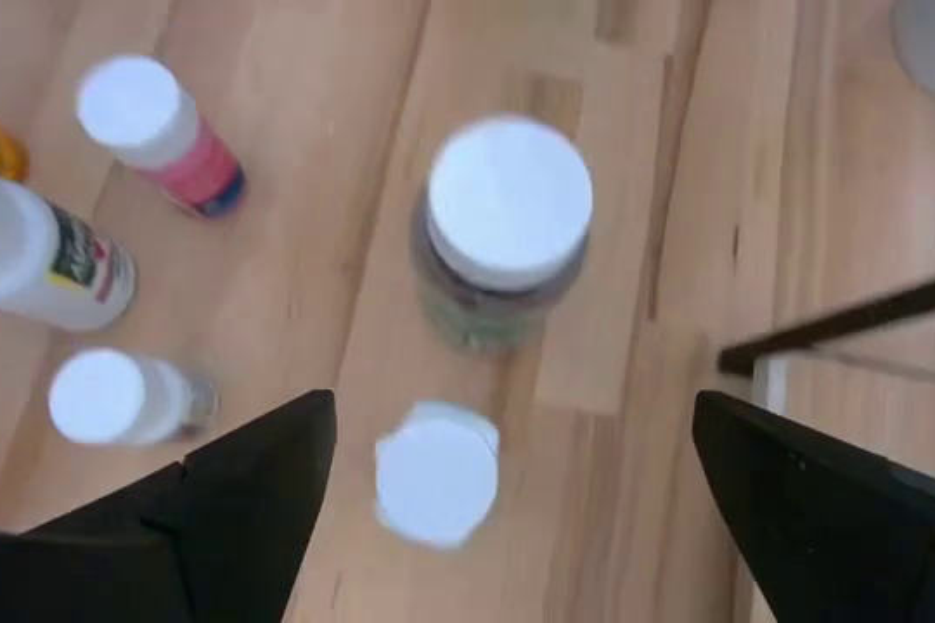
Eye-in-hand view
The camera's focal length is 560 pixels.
Viewed through the wrist-mounted camera, the white bottle seen at (16, 258) is displaced vertically from the gripper's boresight by 4 mm up.
The lateral offset of the white bottle seen at (16, 258) from the gripper fingertips is 175 mm to the left.
Ignoring sideways offset, the cap seen at (509, 189) is ahead of the fingertips along the gripper's pointing direction by 73 mm.
